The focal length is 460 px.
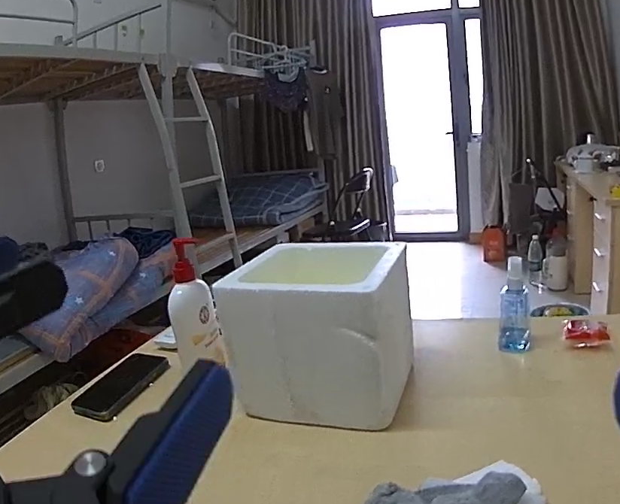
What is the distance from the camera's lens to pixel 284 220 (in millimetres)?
3394

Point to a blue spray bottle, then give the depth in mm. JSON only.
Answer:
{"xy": [512, 307], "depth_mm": 552}

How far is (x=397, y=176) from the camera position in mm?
4039

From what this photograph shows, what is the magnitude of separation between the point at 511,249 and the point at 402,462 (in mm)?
3293

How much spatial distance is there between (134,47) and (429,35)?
8.089 ft

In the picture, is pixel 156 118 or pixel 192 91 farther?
pixel 192 91

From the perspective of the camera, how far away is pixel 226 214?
92.79 inches

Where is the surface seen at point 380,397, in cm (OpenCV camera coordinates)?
(6.6, 14.5, 44.2)

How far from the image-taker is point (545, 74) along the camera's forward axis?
3115mm

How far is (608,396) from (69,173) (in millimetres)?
3004

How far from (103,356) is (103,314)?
0.435 metres

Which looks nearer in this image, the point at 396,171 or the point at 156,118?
the point at 156,118

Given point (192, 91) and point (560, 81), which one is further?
point (560, 81)

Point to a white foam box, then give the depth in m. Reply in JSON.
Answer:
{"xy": [323, 329], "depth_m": 0.439}

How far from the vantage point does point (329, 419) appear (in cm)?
47.0

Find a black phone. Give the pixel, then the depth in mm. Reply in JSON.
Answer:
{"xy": [120, 384], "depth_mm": 595}

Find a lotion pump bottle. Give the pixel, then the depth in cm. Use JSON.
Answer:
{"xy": [192, 313], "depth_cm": 55.5}

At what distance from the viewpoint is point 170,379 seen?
0.627 m

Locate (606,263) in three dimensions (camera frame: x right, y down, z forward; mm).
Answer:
(1189, 59, 1595)

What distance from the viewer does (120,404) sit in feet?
1.811

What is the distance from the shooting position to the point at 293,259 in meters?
0.608

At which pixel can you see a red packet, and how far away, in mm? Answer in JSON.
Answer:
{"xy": [586, 333], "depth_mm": 518}
